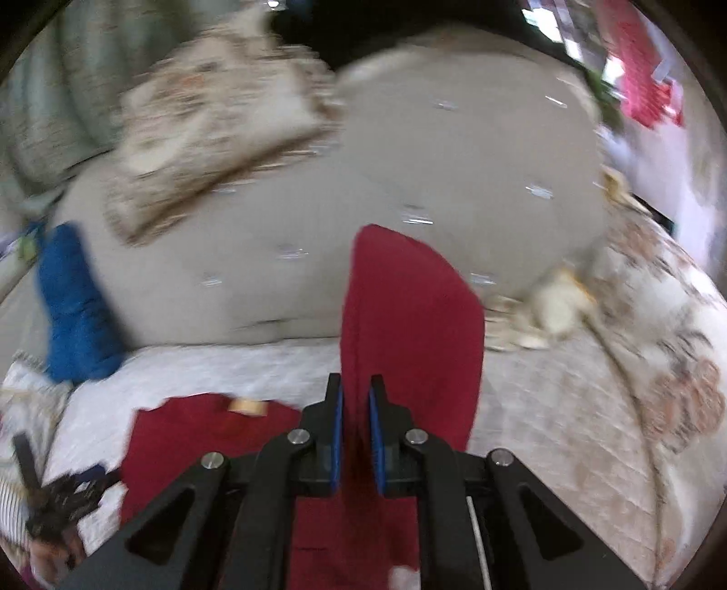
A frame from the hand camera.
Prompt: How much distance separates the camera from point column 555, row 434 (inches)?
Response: 7.6 inches

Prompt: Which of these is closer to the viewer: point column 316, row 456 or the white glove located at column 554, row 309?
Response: point column 316, row 456

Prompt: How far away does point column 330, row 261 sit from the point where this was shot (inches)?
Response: 13.2 inches

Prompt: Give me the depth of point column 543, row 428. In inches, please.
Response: 8.0 inches

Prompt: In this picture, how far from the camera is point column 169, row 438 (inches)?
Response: 11.5 inches

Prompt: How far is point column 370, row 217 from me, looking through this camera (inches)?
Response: 11.8 inches

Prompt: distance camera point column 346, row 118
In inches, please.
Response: 10.5 inches

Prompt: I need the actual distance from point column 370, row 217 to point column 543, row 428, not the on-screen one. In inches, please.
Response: 11.5 inches

